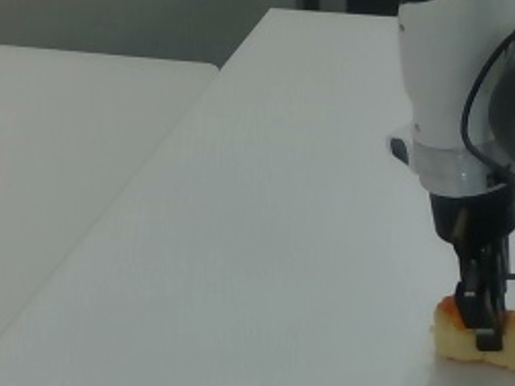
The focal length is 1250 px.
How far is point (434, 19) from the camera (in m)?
0.956
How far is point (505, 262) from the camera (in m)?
1.135
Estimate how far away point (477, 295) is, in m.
1.073
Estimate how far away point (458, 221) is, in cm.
106.6
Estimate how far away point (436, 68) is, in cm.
97.6
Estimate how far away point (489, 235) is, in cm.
106.8
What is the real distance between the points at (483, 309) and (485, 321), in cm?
3.1
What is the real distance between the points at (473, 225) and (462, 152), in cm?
7.6
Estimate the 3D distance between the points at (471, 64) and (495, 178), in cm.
10.7
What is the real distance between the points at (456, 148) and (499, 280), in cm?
15.2
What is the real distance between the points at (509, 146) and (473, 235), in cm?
15.6
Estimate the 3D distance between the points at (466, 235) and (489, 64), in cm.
15.8
